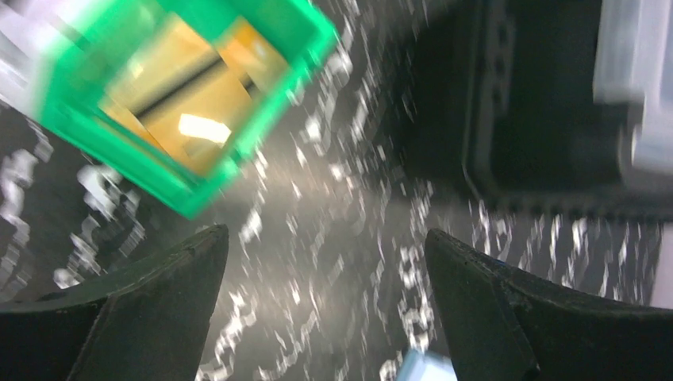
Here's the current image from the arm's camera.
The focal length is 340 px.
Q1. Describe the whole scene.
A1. A blurry view looks down on a dark surface with pale, wavy streaks. A green bin holding something orange-tan with a dark stripe is at the upper left, and a large black object, perhaps a tray or bin, is at the upper right with something whitish by it. Two dark gripper fingers reach in from the lower left and lower right.

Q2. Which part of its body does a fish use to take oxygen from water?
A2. A fish uses its gills to take oxygen from water.

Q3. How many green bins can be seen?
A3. There is one green bin.

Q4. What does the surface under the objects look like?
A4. Dark with pale, marble-like streaks

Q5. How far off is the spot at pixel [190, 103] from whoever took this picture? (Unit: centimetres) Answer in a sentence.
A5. The spot at pixel [190, 103] sits about 29.2 centimeters away.

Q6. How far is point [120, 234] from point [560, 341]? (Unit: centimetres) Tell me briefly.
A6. ~30.5 centimeters

